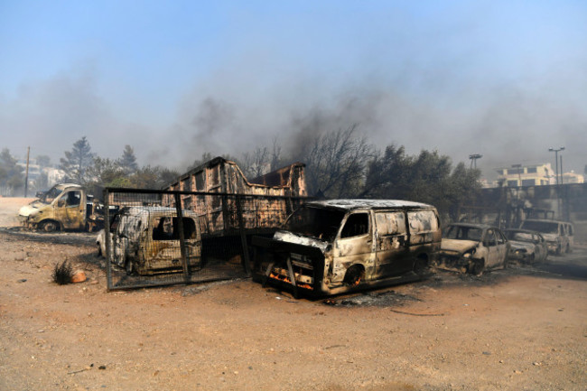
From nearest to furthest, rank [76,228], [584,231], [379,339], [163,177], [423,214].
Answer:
1. [379,339]
2. [423,214]
3. [76,228]
4. [584,231]
5. [163,177]

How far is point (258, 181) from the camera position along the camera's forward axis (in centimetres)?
1252

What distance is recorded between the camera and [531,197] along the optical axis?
3206 cm

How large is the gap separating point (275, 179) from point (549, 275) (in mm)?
8566

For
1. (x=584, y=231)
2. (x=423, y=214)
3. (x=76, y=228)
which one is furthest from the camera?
(x=584, y=231)

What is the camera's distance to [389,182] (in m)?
22.4

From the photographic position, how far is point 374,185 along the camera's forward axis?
21.6m

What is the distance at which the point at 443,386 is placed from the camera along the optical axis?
10.5 feet

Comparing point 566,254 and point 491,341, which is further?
point 566,254

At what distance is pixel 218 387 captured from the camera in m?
3.06

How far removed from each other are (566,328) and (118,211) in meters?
8.65

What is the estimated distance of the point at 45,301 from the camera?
18.4 ft

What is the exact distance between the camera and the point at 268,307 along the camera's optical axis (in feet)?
19.1

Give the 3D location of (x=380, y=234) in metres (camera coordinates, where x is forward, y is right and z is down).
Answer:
(7.03, 1.76, 0.79)

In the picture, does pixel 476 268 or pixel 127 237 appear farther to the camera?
pixel 476 268

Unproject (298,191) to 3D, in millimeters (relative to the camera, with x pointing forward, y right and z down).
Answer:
(10234, 146, -106)

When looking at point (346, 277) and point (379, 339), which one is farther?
point (346, 277)

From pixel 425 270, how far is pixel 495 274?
3.25 metres

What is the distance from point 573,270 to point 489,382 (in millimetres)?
11209

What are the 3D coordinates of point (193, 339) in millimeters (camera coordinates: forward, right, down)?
(4246, -1220, 1755)

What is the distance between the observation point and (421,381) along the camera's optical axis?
328 cm

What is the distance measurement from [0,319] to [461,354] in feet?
19.1

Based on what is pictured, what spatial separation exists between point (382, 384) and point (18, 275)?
7417 millimetres
